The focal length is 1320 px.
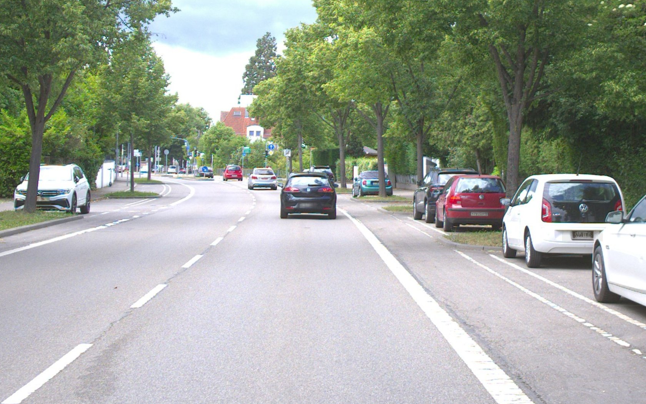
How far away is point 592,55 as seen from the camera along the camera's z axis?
966 inches

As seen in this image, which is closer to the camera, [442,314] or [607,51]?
[442,314]

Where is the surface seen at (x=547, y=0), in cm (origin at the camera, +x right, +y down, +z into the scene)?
(433, -387, 2545)

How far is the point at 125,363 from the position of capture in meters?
10.3

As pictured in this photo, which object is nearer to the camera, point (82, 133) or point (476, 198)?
point (476, 198)

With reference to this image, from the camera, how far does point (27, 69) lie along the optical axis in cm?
3625

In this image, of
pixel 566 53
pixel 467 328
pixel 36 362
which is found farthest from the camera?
pixel 566 53

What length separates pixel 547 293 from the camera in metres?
16.7

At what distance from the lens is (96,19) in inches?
1403

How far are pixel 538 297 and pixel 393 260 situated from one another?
21.0 ft

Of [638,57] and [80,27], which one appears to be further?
[80,27]

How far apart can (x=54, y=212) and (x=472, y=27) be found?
16.5 meters

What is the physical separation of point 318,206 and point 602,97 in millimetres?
13428

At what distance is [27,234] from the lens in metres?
29.6

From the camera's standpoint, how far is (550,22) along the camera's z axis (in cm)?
2607

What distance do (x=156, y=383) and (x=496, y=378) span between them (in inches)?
99.1

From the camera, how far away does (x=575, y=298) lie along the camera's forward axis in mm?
16065

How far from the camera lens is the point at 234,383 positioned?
375 inches

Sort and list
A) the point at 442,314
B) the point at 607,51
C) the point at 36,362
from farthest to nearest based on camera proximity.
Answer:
1. the point at 607,51
2. the point at 442,314
3. the point at 36,362

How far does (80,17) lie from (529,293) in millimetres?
21351

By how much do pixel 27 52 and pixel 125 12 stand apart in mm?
3060

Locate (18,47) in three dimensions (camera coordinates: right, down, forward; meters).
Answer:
(-8.21, -4.14, 35.50)

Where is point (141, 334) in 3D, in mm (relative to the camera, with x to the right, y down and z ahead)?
(-1675, 1215, 12175)
